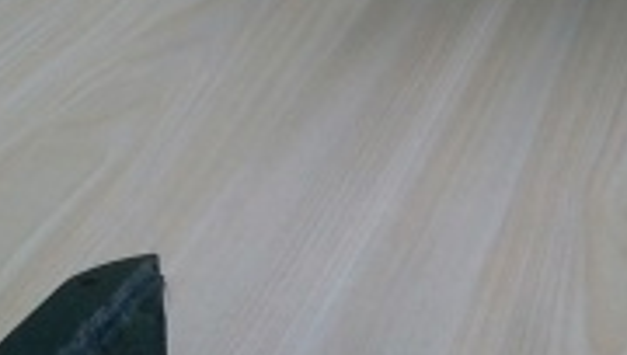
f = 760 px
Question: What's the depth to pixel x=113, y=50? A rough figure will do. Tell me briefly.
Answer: 29cm or so.

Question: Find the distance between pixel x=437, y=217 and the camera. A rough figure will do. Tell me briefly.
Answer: 22cm or so.

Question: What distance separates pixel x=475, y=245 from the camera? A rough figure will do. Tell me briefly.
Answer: Somewhere near 21cm.

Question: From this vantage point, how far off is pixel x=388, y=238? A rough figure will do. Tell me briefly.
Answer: 22cm, roughly.

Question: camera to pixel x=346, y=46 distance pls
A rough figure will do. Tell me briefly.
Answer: Somewhere near 29cm.

